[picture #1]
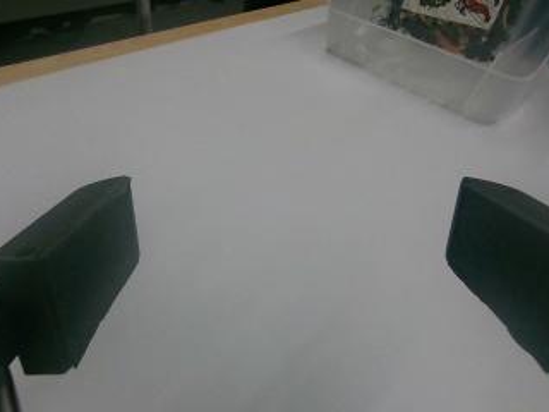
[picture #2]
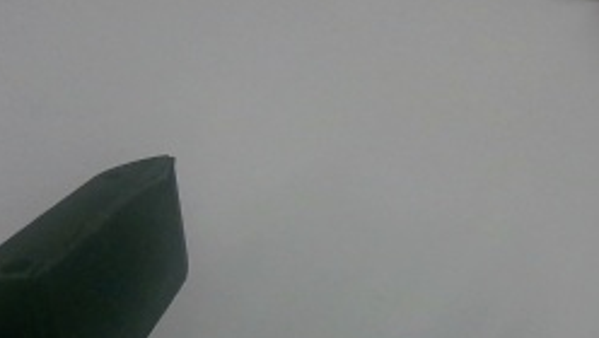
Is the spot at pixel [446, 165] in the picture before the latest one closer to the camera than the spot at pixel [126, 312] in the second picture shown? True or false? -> false
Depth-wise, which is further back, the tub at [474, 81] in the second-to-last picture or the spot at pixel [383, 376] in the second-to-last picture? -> the tub at [474, 81] in the second-to-last picture
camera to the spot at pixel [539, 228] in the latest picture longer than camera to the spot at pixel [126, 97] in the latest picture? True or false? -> false
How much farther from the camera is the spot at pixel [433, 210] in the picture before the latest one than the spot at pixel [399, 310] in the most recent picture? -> 10.6 centimetres
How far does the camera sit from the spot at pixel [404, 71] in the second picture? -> ~27.2 centimetres
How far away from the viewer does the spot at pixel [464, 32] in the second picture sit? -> ~30.9 centimetres
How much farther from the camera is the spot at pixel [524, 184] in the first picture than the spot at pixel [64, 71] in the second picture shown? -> 4.8 centimetres
